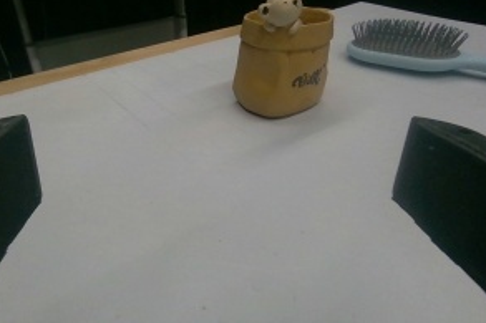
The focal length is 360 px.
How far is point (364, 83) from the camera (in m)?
0.369
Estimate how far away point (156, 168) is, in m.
0.259
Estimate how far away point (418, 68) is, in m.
0.377
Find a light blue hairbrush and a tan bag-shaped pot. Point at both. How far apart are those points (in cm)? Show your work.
Light blue hairbrush: at (450, 50), depth ≈ 37.3 cm
Tan bag-shaped pot: at (282, 63), depth ≈ 28.6 cm
Difference across the image ≈ 19.9 cm
Depth difference = 37.3 - 28.6 = 8.7 cm
Straight-line distance = √(difference across the image² + depth difference²) = √(19.9² + 8.7²) = 21.7 cm
